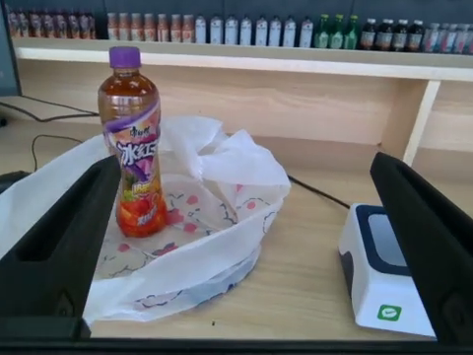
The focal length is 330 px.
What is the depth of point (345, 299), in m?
0.341
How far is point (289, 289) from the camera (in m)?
0.347
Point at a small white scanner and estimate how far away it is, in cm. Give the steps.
Pixel: (384, 271)
Endpoints: (349, 211), (396, 330)
Apparent size = sqrt((396 - 349)**2 + (330 - 211)**2) = 128 px
Physical size ~ 12.2 cm
Depth = focal length * physical size / apparent size = 330 * 12.2 / 128 = 31.5 cm
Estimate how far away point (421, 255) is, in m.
0.091
